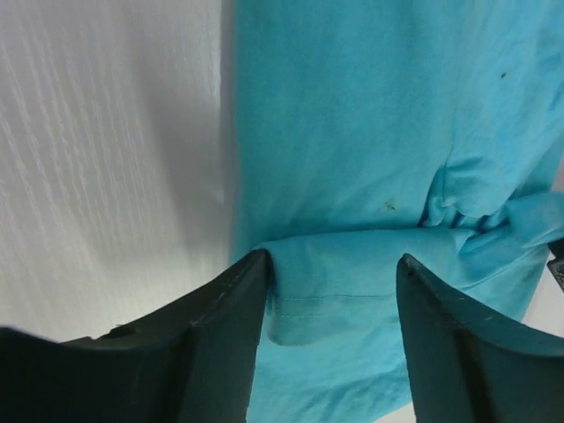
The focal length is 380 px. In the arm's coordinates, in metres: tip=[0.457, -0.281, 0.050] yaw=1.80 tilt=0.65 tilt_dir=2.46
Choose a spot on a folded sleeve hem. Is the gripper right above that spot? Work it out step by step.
Folded sleeve hem: pixel (337, 293)
Where the gripper would land: (317, 252)
Gap right in the image ≈ 0.007 m
Gap up in the image ≈ -0.020 m
Image right, in the arm's axes = (cos(yaw), sin(yaw)) = (cos(1.80), sin(1.80)) = (-0.227, 0.974)
Image up, in the arm's axes = (-sin(yaw), cos(yaw)) = (-0.974, -0.227)
Move = gap right × image right + gap up × image up = 0.007 × (-0.227, 0.974) + (-0.020) × (-0.974, -0.227) = (0.018, 0.011) m
Goal = tip + move = (0.457, -0.281) + (0.018, 0.011) = (0.475, -0.270) m
Length of the move = √(0.018² + 0.011²) = 0.021 m
Lined up (within 0.02 m)? 0.021 ≥ 0.02, so no
